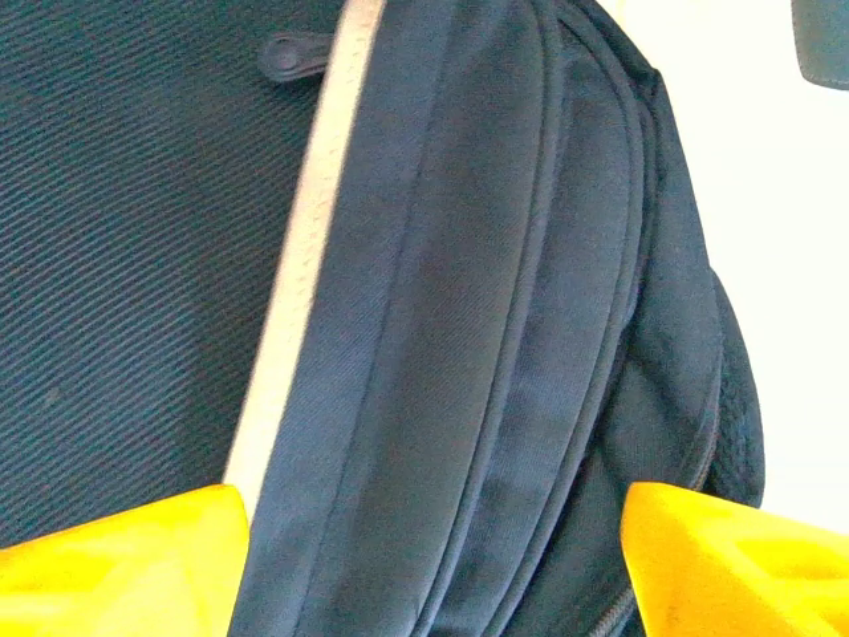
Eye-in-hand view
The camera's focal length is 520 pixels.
1. Sideways, where's the bag near (523, 427) compared to the fingertips?
1: 2.6 centimeters left
2: 2.6 centimeters right
2
2. Measured only along the gripper's pointing direction, how far away from the fingertips is the bag near (523, 427)?
1: 2.4 centimeters
2: 5.0 centimeters
2
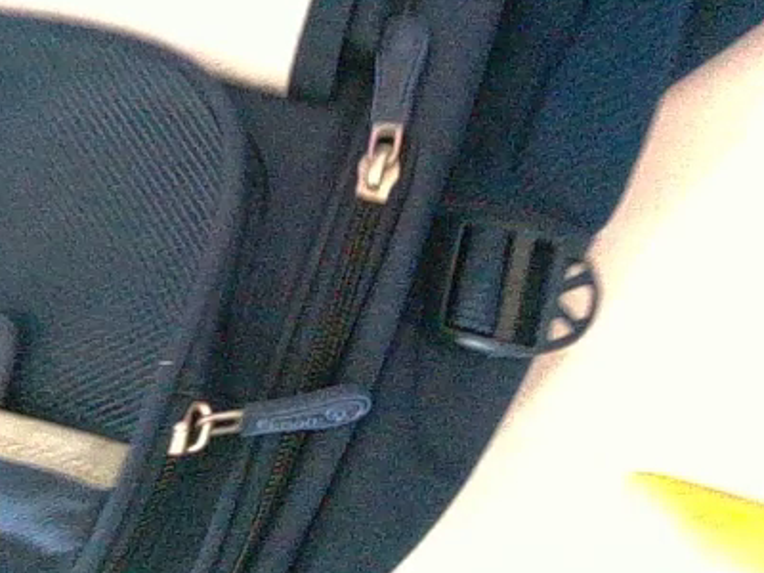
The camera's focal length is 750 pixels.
3. Sideways, where's the bag near (62, 239) compared to the fingertips?
1: 5.7 centimeters left
2: 5.7 centimeters right
1
4. Measured only along the gripper's pointing direction, how far away from the fingertips is the bag near (62, 239)?
1: 9.4 centimeters
2: 18.3 centimeters
3: 35.7 centimeters
1
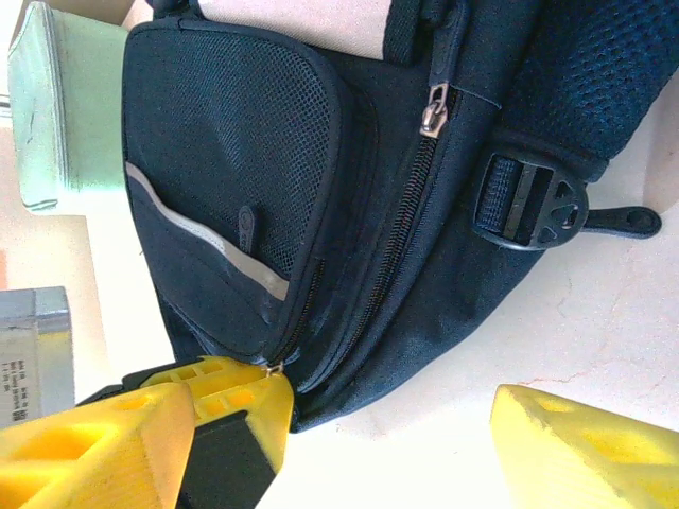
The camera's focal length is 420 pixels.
5. Measured only along the gripper's pointing direction, how far away from the fingertips is the bag near (341, 209)?
1: 8.6 centimeters
2: 14.9 centimeters
1
